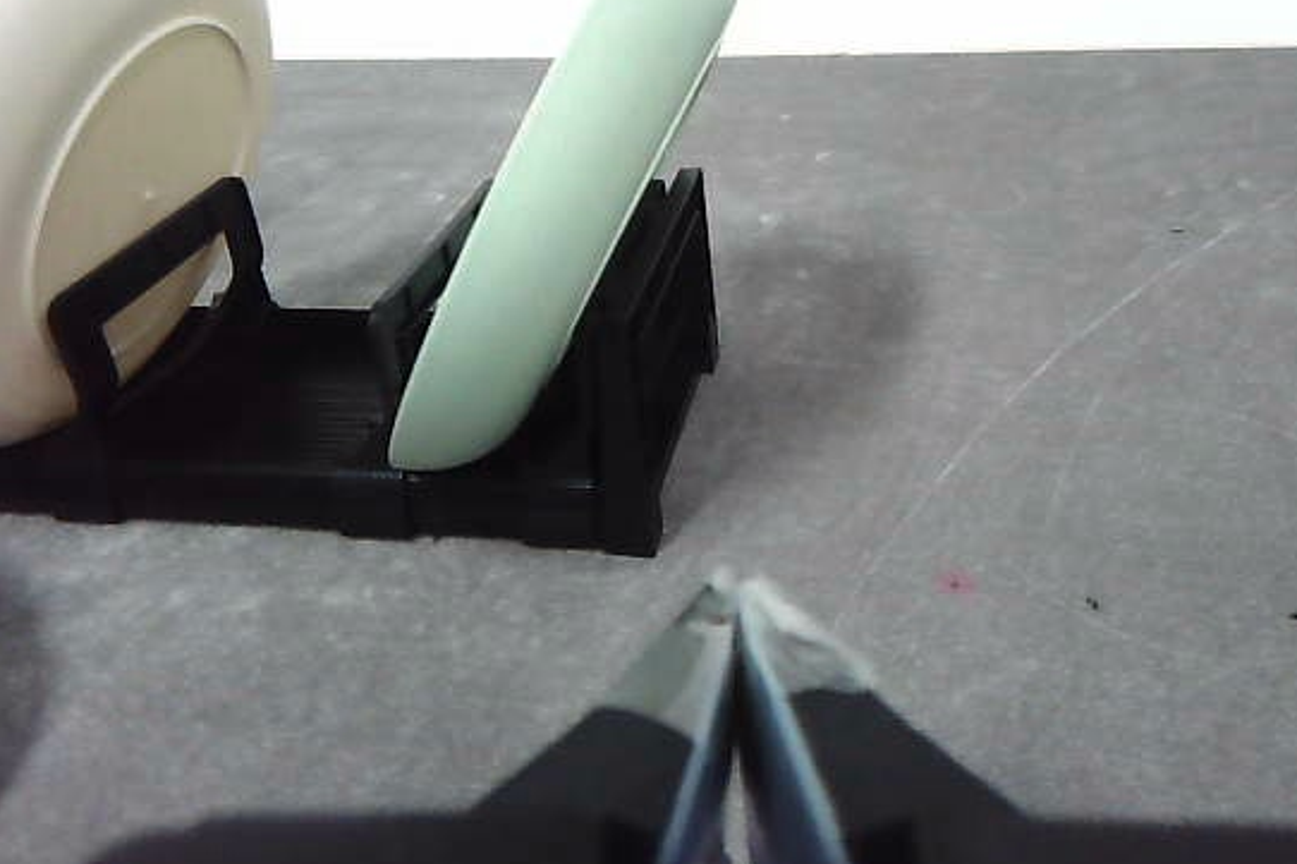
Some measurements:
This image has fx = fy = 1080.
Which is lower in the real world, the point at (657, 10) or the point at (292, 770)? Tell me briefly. It's the point at (292, 770).
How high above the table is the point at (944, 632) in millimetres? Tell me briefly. Its height is 0 millimeters.
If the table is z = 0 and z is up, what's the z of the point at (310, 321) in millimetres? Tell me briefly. Its height is 16 millimeters.
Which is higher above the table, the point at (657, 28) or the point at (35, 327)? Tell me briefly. The point at (657, 28) is higher.
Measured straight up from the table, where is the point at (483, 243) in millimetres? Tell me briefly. Its height is 120 millimeters.
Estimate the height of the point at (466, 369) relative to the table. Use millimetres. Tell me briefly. Its height is 88 millimeters.
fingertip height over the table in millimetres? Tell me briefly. The drop is 122 millimeters.
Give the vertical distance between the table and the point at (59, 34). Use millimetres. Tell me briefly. Its height is 153 millimeters.
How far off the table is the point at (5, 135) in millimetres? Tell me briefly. It's 134 millimeters up.
